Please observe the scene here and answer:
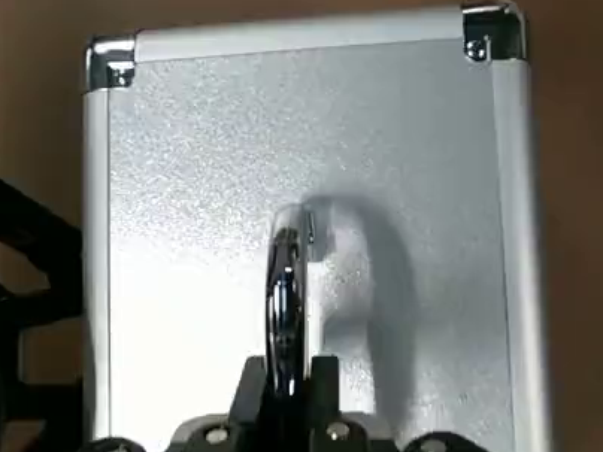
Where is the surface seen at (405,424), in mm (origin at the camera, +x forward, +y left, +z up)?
(185, -33, -62)

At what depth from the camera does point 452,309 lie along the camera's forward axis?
0.601 ft

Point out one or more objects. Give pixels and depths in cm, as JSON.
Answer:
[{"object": "lid", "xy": [311, 164], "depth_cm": 19.0}]

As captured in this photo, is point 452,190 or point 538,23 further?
point 538,23

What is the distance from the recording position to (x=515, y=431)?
18.0cm

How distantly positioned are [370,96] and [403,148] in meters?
0.02

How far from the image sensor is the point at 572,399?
1.058 ft

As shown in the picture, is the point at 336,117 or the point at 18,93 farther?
the point at 18,93

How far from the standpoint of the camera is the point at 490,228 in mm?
181

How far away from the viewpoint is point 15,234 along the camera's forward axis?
0.23 metres

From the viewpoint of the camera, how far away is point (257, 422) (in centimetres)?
12.3

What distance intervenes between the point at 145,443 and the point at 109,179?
87 millimetres

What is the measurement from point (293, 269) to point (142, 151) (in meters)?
0.08

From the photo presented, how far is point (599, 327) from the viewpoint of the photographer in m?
0.32

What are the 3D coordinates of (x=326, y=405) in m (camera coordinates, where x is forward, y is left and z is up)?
(0.127, -0.005, -0.038)

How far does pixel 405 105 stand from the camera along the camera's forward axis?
185mm

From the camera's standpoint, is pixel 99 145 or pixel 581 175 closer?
pixel 99 145

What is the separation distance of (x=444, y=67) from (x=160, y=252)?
11.2 cm
